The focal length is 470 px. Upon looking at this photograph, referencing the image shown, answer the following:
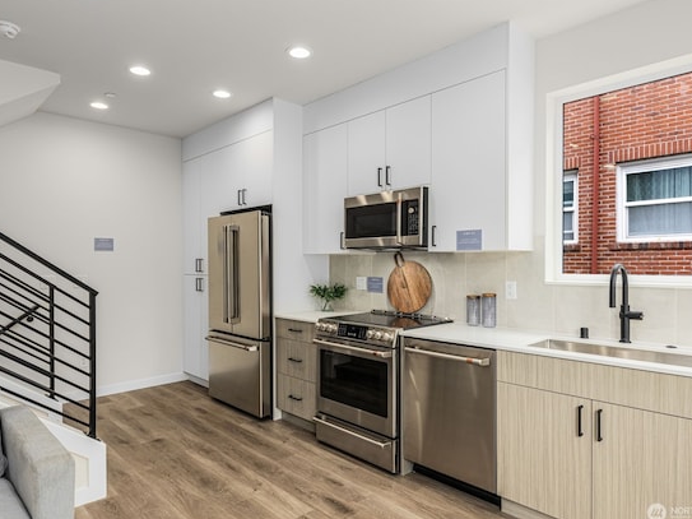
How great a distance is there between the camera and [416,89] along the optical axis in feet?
10.5

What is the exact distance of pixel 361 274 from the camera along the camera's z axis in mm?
3971

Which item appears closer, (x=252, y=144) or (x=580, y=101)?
(x=580, y=101)

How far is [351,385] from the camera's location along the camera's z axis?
3186mm

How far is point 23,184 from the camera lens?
4054 mm

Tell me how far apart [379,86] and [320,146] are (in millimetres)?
713

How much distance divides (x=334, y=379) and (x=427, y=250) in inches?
43.7

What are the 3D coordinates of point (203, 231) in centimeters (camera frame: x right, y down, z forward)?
(-146, -28, 477)

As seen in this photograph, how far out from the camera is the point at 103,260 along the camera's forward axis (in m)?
4.53

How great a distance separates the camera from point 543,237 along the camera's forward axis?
2.89 meters

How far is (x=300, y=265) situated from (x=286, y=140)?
1.06 meters

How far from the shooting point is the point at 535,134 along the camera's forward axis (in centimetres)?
293

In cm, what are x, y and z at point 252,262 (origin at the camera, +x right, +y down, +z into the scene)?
(-76, 2, 382)

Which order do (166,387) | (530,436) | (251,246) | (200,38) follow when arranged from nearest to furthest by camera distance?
(530,436)
(200,38)
(251,246)
(166,387)

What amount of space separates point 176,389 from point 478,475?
3263mm

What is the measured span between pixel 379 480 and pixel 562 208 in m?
2.00

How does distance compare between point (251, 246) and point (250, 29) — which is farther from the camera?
point (251, 246)

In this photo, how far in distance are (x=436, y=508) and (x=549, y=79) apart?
2.54 metres

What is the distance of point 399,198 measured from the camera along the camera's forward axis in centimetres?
316

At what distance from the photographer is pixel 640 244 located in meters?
2.76

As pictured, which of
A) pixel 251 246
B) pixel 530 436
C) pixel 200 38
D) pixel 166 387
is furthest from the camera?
pixel 166 387

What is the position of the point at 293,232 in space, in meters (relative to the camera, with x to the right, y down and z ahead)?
(-0.45, -0.23, 4.00)
